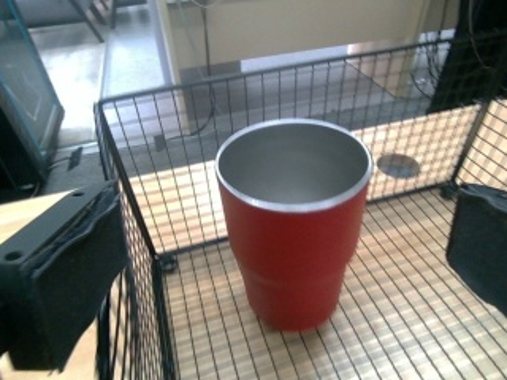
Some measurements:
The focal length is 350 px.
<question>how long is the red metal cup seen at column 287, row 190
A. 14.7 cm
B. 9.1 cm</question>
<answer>A</answer>
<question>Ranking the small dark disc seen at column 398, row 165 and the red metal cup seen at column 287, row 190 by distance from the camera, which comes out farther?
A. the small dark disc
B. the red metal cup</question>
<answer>A</answer>
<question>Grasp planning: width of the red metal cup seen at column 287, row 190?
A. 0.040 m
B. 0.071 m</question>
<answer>B</answer>
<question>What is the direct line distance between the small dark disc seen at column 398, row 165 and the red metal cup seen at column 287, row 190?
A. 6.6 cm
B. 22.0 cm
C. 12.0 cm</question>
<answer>B</answer>
